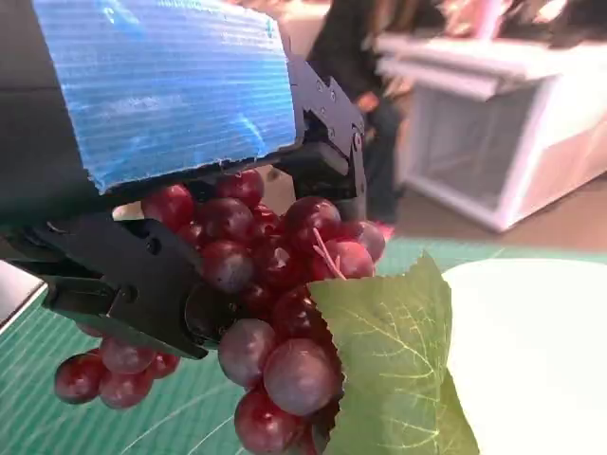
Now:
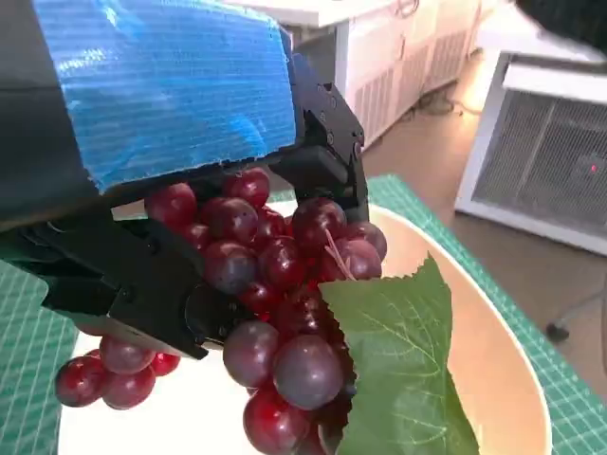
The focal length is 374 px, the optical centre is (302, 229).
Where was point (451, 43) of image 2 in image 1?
out of view
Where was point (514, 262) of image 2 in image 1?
out of view
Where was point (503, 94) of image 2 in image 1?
out of view
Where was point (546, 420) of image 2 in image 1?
out of view
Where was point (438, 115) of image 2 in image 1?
out of view
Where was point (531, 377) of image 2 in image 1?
out of view
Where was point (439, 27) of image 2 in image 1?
out of view
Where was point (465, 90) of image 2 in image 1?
out of view
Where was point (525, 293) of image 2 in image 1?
out of view
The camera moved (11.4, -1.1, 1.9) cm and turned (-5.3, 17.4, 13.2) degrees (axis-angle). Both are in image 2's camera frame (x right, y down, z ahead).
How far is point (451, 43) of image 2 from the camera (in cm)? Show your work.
In image 1: out of view, so can't triangulate
Depth ≈ 257.0 cm
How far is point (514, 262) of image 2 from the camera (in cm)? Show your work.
In image 1: out of view, so can't triangulate
Depth ≈ 143.3 cm
